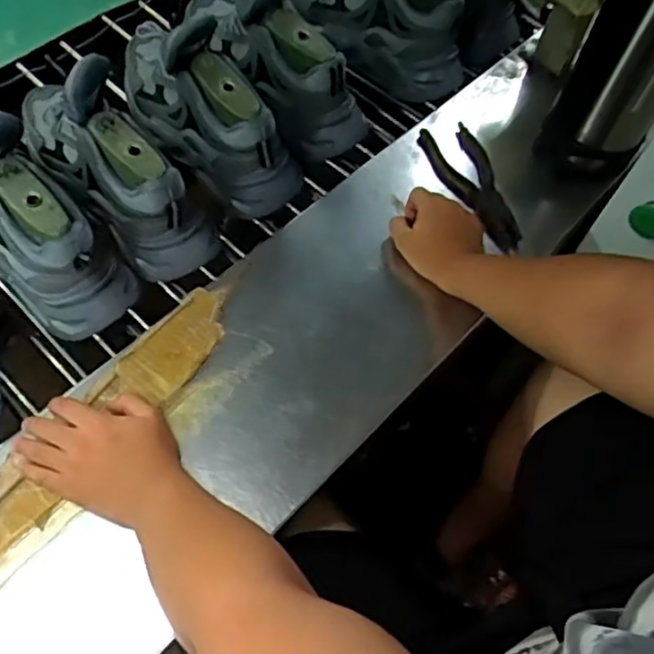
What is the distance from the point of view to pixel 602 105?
76.4cm

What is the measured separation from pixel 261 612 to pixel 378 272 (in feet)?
1.524

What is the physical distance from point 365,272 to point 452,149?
1.020ft

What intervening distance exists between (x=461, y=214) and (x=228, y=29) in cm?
39.0

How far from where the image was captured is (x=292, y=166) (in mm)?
747

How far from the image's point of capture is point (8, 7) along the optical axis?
37.60 inches

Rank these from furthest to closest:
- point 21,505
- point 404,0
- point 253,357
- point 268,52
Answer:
point 404,0 → point 268,52 → point 253,357 → point 21,505

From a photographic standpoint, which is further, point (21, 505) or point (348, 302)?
point (348, 302)

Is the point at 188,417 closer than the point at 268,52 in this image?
Yes

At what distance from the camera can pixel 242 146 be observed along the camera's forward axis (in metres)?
0.700

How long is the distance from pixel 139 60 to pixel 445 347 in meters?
0.531

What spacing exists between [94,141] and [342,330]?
321 mm

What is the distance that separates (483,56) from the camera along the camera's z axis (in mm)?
1006

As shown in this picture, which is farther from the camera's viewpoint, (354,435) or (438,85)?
(438,85)

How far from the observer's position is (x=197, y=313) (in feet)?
2.180

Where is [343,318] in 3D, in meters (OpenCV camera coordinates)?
(0.018, -0.009, 0.666)

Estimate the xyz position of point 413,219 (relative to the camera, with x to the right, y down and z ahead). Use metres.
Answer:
(0.100, -0.125, 0.728)

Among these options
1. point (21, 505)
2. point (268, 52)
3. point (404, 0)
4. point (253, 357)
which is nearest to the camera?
point (21, 505)

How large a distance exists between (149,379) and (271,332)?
0.131 m

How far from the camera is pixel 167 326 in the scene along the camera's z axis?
2.154ft

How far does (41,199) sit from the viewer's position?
59.7 centimetres

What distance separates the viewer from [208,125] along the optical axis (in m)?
0.713

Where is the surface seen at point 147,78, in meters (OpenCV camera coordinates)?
(-0.227, -0.315, 0.796)
